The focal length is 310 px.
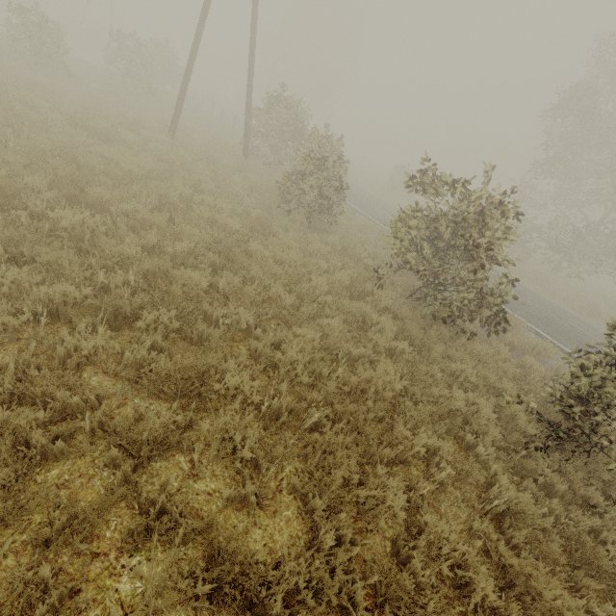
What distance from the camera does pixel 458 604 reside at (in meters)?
3.00

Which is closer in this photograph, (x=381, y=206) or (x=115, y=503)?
(x=115, y=503)

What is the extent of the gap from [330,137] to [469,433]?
12359 mm

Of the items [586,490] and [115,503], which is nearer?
[115,503]

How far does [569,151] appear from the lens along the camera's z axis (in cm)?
2159

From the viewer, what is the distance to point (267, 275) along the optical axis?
5945 mm

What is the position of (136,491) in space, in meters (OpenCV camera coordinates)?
(-1.53, 1.63, 2.75)

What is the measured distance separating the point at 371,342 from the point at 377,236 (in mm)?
8675

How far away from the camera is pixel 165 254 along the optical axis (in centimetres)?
569

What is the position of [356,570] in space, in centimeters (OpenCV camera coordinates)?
(46, 248, 291)

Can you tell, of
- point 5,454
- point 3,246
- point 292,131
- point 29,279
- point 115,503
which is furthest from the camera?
point 292,131

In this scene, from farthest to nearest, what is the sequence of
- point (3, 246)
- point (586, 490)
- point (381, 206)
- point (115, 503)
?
point (381, 206) > point (586, 490) > point (3, 246) > point (115, 503)

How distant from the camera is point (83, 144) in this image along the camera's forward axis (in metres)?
9.02

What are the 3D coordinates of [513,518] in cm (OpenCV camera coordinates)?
(264, 270, 396)

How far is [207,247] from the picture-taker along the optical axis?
710 cm

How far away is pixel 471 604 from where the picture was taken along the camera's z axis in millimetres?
2658

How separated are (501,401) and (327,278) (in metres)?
4.21

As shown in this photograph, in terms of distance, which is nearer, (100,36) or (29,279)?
(29,279)

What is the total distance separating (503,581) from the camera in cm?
301

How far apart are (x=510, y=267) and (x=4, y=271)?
2238 centimetres

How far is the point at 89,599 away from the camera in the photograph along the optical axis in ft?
6.94

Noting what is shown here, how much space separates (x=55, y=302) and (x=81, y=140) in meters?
7.60

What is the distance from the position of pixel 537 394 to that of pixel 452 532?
4.75 m
